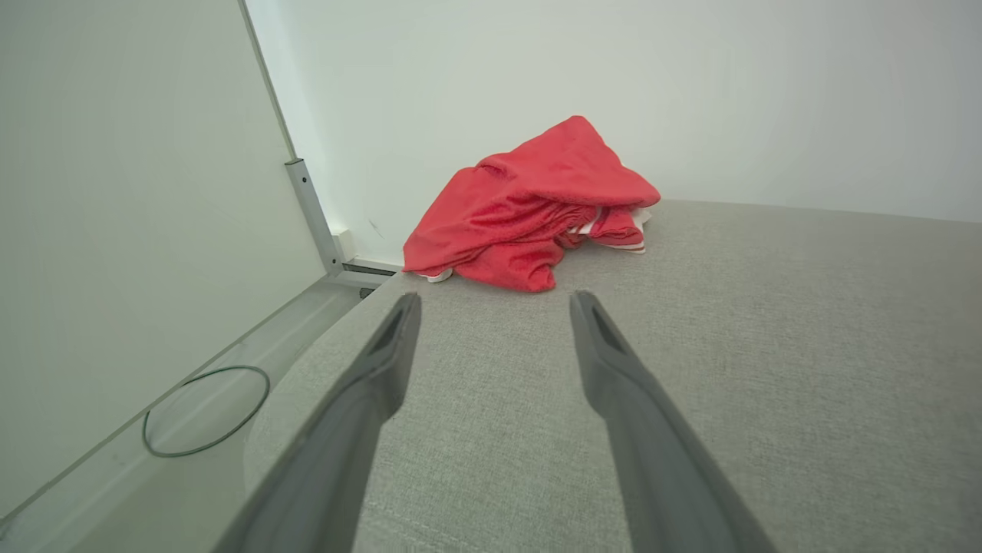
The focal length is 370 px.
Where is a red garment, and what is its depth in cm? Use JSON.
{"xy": [502, 213], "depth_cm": 32.4}
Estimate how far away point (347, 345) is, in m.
0.329
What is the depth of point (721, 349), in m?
0.258
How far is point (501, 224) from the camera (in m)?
0.331
